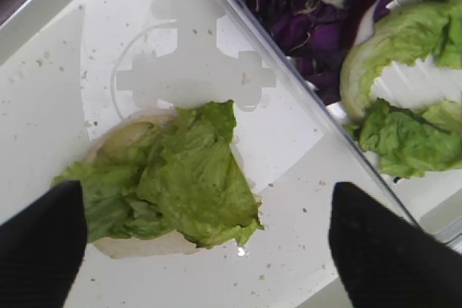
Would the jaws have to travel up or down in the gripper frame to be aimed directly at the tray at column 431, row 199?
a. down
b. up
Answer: a
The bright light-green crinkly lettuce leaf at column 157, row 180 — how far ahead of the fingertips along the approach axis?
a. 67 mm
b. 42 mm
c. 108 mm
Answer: a
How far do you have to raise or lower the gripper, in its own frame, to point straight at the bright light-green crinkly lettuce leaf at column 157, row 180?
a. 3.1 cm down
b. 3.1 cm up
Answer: a
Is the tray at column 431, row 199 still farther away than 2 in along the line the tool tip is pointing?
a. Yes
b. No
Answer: a
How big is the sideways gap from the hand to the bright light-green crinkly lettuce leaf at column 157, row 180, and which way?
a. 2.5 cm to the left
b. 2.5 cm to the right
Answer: a
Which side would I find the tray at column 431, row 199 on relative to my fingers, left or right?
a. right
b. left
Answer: a
